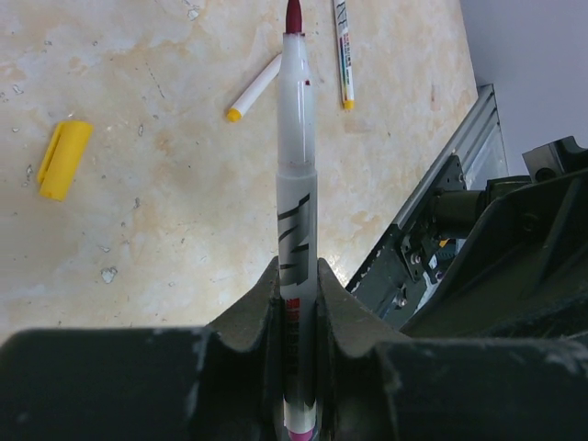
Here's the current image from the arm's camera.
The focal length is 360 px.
(1) Along the viewing direction, how far away is the surface at column 284, row 142? I need it in cm.
Solution: 8.0 cm
(2) Along the viewing direction, how far away is the surface at column 160, row 273? I need it in cm.
Solution: 22.3 cm
(3) Along the viewing direction, how far away is the surface at column 359, row 247? I need it in cm.
Solution: 37.3 cm
